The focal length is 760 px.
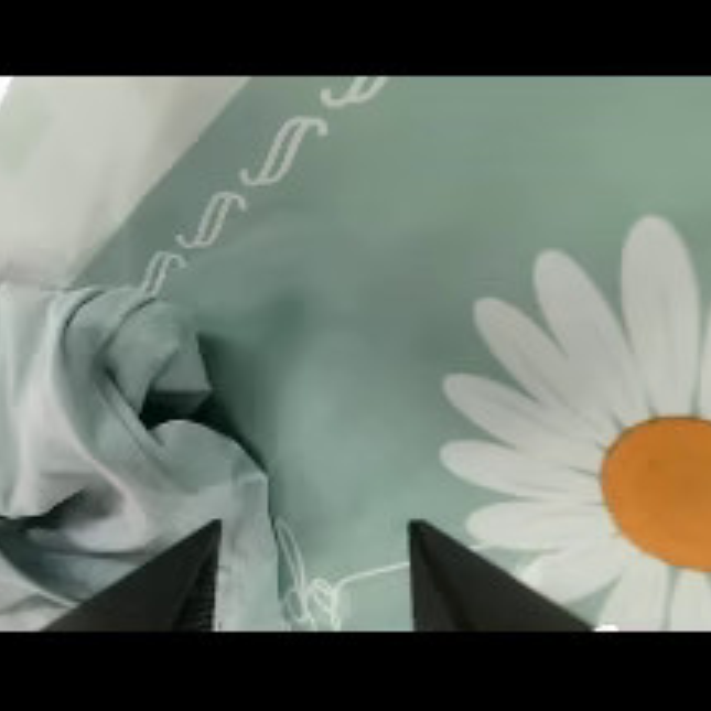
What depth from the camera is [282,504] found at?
25.7 cm

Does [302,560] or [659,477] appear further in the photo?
[302,560]

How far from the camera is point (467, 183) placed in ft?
0.58

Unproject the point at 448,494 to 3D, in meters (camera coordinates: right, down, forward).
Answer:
(0.026, 0.039, 0.214)

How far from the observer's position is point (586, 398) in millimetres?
180

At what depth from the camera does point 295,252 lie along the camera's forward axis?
21.3cm

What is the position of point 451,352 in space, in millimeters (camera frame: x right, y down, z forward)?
(25, -1, 197)

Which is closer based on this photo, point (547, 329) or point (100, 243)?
point (547, 329)

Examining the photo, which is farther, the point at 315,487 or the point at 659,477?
the point at 315,487

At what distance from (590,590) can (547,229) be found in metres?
0.10

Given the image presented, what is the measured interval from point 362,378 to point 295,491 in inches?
2.19

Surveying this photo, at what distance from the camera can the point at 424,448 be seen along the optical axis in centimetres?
21.3

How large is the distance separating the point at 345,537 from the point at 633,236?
132mm

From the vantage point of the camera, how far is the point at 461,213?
0.18m

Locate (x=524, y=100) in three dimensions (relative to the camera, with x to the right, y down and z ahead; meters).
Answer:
(0.035, -0.053, 0.164)

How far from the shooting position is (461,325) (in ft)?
0.63

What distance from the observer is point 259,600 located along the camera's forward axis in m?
0.27

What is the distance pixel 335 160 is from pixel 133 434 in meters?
0.10

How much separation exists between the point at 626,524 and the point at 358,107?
0.393 ft

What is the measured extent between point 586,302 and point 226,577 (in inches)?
6.41

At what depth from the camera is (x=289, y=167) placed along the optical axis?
203mm
